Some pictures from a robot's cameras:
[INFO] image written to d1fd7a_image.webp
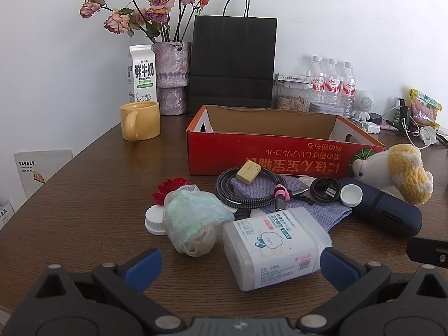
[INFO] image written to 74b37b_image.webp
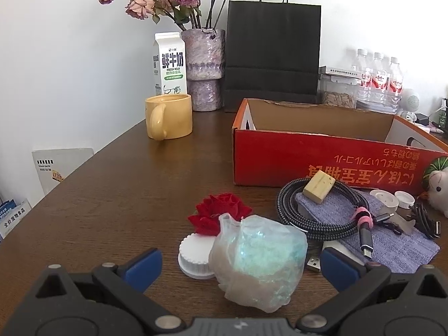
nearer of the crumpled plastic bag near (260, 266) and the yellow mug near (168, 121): the crumpled plastic bag
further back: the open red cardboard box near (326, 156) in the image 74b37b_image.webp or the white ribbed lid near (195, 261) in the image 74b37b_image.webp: the open red cardboard box
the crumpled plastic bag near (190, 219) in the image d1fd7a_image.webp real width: 59 millimeters
